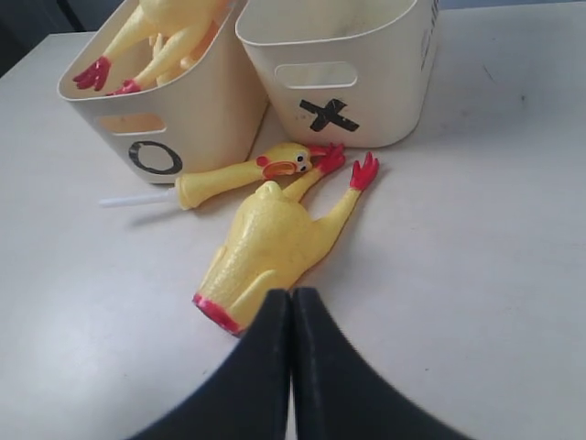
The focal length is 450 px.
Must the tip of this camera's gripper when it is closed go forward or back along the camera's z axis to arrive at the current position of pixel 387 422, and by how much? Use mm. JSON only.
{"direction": "back", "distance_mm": 59}

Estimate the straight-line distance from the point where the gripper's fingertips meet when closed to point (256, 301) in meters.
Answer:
0.25

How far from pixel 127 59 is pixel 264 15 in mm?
162

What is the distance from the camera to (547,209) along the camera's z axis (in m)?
0.38

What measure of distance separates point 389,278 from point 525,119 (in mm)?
217

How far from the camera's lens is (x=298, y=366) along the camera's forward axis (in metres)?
0.09

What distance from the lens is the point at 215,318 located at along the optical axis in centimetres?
36.5

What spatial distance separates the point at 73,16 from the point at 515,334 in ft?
4.05

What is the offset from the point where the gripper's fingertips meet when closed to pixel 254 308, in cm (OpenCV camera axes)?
(-3.0, 5.4, 24.1)

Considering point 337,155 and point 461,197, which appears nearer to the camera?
point 461,197

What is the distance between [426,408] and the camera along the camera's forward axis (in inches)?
12.40

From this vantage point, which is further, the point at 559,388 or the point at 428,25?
the point at 428,25

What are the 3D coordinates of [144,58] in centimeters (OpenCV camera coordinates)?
(-17.2, -16.7, 53.1)

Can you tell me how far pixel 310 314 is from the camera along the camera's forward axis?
0.10 metres

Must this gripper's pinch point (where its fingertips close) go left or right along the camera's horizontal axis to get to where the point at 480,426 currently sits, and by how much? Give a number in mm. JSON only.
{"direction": "right", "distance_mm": 124}

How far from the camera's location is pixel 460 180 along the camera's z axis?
0.43m

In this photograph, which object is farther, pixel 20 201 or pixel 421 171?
pixel 20 201

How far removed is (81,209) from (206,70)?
26.3 centimetres

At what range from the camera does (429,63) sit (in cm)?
50.5

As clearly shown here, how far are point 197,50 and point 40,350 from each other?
13.39 inches

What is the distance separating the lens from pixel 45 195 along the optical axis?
0.61 m

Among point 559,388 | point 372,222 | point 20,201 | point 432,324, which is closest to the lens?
point 559,388

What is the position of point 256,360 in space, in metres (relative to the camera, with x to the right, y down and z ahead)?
(-0.006, 0.029, 0.081)

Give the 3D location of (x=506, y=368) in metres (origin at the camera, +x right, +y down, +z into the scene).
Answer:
(0.149, 0.117, 0.316)

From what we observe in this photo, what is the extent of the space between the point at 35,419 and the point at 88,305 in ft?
0.35

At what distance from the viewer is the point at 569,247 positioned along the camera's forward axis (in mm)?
356

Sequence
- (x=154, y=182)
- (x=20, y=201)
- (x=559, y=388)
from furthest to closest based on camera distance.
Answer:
(x=20, y=201)
(x=154, y=182)
(x=559, y=388)
